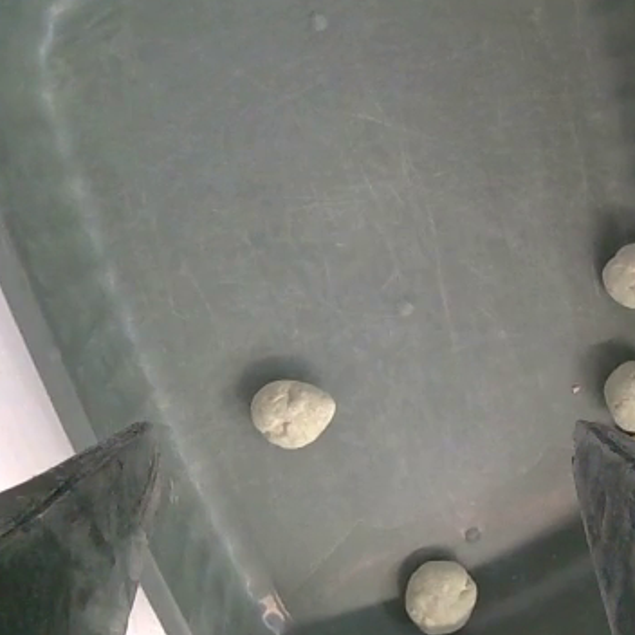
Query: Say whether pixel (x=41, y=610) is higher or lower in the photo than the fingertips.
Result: lower
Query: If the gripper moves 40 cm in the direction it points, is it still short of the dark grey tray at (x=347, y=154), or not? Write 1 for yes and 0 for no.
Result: 0
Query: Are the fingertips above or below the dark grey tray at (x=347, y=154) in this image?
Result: below
